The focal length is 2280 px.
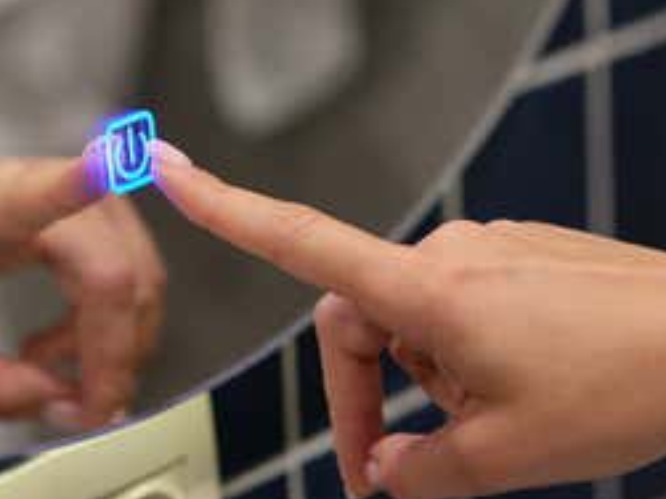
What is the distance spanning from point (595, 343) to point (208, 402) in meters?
0.20

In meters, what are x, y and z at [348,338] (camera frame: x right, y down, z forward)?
(0.01, 0.03, 0.77)

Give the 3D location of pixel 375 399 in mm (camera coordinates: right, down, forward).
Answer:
(15, 52, 795)

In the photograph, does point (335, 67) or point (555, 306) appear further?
point (335, 67)

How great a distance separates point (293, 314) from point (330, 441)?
8 cm

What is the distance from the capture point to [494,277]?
2.39 feet

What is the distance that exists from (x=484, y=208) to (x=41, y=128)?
23 cm

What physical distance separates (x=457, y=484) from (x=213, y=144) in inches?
7.8

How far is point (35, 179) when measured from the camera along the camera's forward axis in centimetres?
81

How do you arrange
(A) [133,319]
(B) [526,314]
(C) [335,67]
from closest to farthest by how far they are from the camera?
(B) [526,314]
(A) [133,319]
(C) [335,67]

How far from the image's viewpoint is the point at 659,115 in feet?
3.71

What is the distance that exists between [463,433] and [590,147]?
364 mm

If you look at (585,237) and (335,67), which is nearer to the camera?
(585,237)

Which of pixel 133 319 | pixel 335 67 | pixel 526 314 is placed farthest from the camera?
pixel 335 67

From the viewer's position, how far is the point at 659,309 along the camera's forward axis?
74 cm

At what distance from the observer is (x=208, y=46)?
93cm

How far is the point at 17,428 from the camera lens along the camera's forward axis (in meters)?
0.81

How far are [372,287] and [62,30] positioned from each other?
0.21 m

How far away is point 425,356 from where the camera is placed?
784mm

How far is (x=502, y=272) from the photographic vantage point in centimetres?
73

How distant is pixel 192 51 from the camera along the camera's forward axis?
0.92m

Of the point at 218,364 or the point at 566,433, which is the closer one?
the point at 566,433

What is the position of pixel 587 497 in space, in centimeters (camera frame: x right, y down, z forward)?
(12, 12, 111)
